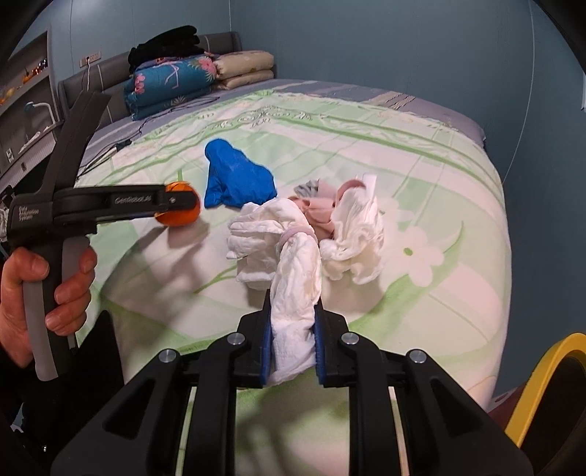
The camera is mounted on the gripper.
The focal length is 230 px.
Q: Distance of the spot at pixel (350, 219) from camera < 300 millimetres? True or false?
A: True.
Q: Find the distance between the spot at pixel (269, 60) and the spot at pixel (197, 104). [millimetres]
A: Straight line: 968 millimetres.
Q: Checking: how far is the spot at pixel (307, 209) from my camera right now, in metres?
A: 0.184 metres, roughly.
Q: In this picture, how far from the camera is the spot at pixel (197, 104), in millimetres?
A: I'd estimate 1075 millimetres.
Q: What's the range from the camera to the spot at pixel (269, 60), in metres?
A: The spot at pixel (269, 60) sits about 1.525 metres away.
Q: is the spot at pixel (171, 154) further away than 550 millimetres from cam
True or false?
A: False.
